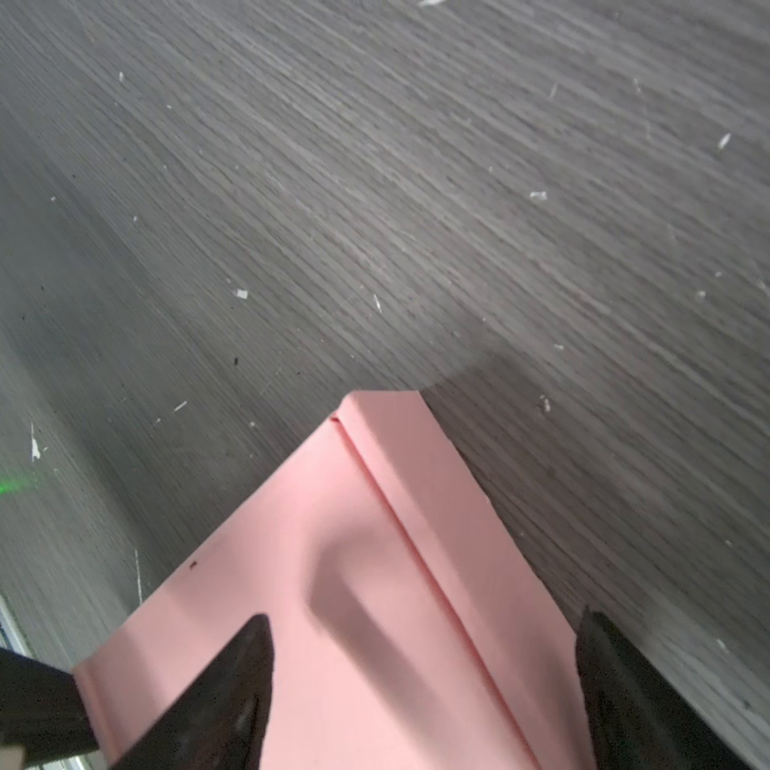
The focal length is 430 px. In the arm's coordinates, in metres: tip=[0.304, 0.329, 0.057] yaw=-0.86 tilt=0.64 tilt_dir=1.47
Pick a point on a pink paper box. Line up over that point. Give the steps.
Pink paper box: at (423, 634)
Spot straight below the gripper: (422, 635)
Error right in the image ≈ 0.001 m
Error up in the image ≈ 0.001 m
Image right, in the arm's axes = (cos(yaw), sin(yaw)) = (cos(-0.86), sin(-0.86)) = (0.652, -0.758)
Image up, in the arm's axes = (-sin(yaw), cos(yaw)) = (0.758, 0.652)
Move = error right × image right + error up × image up = 0.001 × (0.652, -0.758) + 0.001 × (0.758, 0.652) = (0.001, 0.000) m
New position = tip + move = (0.304, 0.329) + (0.001, 0.000) = (0.305, 0.329) m
Distance to move = √(0.001² + 0.000²) = 0.001 m
Lined up to begin with (within 0.02 m)? 0.001 < 0.02, so yes
